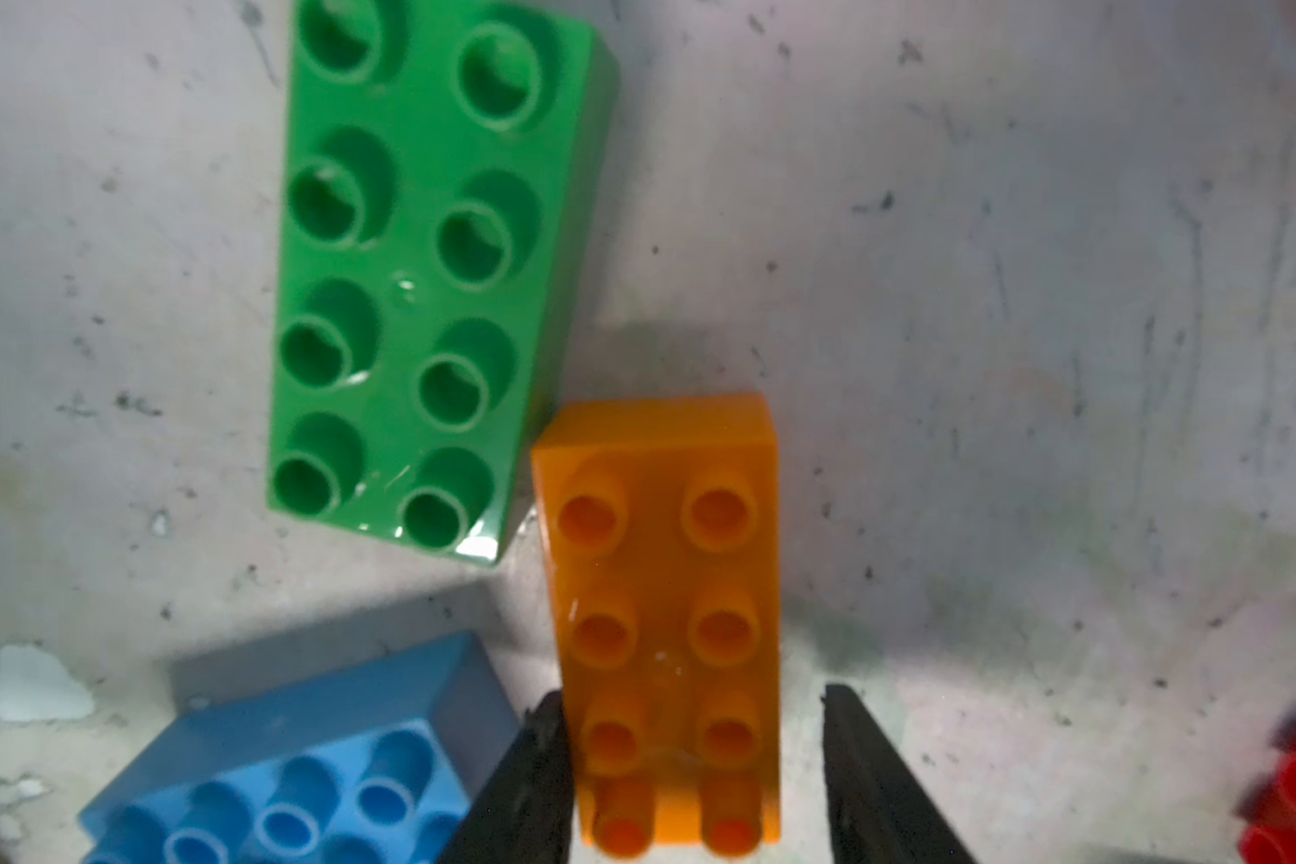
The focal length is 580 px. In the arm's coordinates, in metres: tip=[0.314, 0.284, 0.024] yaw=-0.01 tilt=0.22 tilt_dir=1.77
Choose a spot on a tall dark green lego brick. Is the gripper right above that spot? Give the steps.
Tall dark green lego brick: pixel (449, 107)
Where the gripper would land: (688, 714)
Error right in the picture ≈ -0.028 m
Error up in the picture ≈ 0.084 m
Picture right, in the arm's axes = (cos(yaw), sin(yaw)) = (cos(-0.01), sin(-0.01)) = (1.000, -0.010)
Picture up, in the arm's axes = (-sin(yaw), cos(yaw)) = (0.010, 1.000)
Move = error right × picture right + error up × picture up = -0.028 × (1.000, -0.010) + 0.084 × (0.010, 1.000) = (-0.027, 0.084) m
Goal = tip + move = (0.314, 0.284) + (-0.027, 0.084) = (0.287, 0.368) m
Length of the move = √((-0.027)² + 0.084²) = 0.088 m
Lined up (within 0.02 m)? 0.088 ≥ 0.02, so no
